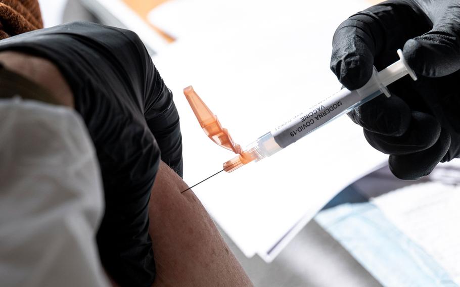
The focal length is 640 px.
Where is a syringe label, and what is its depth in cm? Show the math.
Position in the image: (314, 117)
Opposite edges: (275, 140), (356, 93)
Apparent span = √((356 − 275)² + (140 − 93)²) = 94 px
Real span ≈ 4.4 cm
Distance = focal length × real span ÷ apparent span = 640 × 4.4 ÷ 94 = 30.0 cm
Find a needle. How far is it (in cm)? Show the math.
Position in the image: (202, 181)
Opposite edges: (181, 193), (224, 169)
Apparent span = √((224 − 181)² + (193 − 169)²) = 49 px
Real span ≈ 2.5 cm
Distance = focal length × real span ÷ apparent span = 640 × 2.5 ÷ 49 = 32.7 cm
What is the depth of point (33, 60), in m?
0.24
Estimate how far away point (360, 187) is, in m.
0.44
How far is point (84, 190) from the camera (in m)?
0.21
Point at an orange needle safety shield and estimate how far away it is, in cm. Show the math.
Position in the image: (217, 131)
Opposite edges: (184, 89), (243, 164)
Apparent span = √((243 − 184)² + (164 − 89)²) = 95 px
Real span ≈ 4.7 cm
Distance = focal length × real span ÷ apparent span = 640 × 4.7 ÷ 95 = 31.7 cm
